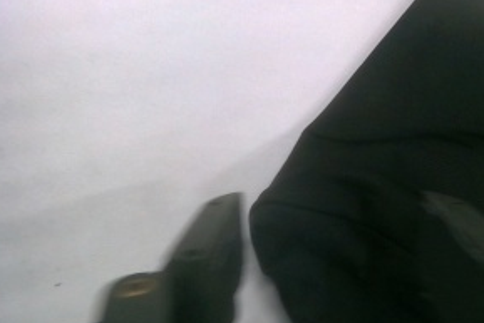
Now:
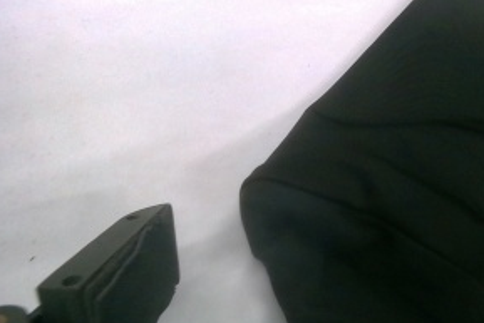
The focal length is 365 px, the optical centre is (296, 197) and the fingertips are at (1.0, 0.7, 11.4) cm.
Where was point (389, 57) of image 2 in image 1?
[382, 70]
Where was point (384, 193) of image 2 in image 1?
[381, 205]
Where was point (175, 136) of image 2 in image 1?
[183, 160]
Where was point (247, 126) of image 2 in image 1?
[250, 147]
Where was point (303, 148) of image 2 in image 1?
[304, 166]
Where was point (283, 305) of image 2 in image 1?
[293, 316]
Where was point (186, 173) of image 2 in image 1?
[195, 197]
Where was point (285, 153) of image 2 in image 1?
[288, 174]
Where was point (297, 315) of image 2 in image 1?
out of view
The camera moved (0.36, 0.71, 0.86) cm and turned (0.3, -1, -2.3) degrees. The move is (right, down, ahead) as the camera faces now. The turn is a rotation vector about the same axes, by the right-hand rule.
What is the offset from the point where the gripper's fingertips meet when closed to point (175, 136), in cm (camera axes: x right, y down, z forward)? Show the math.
Match in image 1: (183, 160)
Lens distortion: small
With the camera's turn undone = (183, 160) rotated by (-0.3, 1, 2.3) degrees = (192, 158)
Shift in y = 158 - 136 = 22 px
Pixels from centre = 158 - 197 = -39 px
Depth = (focal length * move down - pixels from centre * move ahead) / shift = (365 * 0.71 - (-39) * 0.86) / 22 = (259.15 - (-33.54)) / 22 = 292.69 / 22 = 13.3 cm
Right of the camera = (x - centre x) * depth / focal length = (175 - 296) * 13.3 / 365 = -4.4 cm
Down from the camera = (y - centre y) * depth / focal length = (136 - 197) * 13.3 / 365 = -2.2 cm
Offset = (right, down, depth) - fingertips = (-4.4, -2.2, 13.3) - (1.0, 0.7, 11.4) = (-5.4, -2.9, 1.9) cm
Between the fingers? no
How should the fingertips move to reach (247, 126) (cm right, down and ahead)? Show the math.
Match in image 1: (250, 147)
Lens distortion: small
With the camera's turn undone = (250, 147) rotated by (-0.3, 1, 2.3) degrees = (258, 147)
Shift in y = 147 - 126 = 21 px
Pixels from centre = 147 - 197 = -50 px
Depth = (focal length * move down - pixels from centre * move ahead) / shift = (365 * 0.71 - (-50) * 0.86) / 21 = (259.15 - (-43)) / 21 = 302.15 / 21 = 14.4 cm
Right of the camera = (x - centre x) * depth / focal length = (247 - 296) * 14.4 / 365 = -1.9 cm
Down from the camera = (y - centre y) * depth / focal length = (126 - 197) * 14.4 / 365 = -2.8 cm
Offset = (right, down, depth) - fingertips = (-1.9, -2.8, 14.4) - (1.0, 0.7, 11.4) = (-2.9, -3.5, 3.0) cm
Between the fingers? no
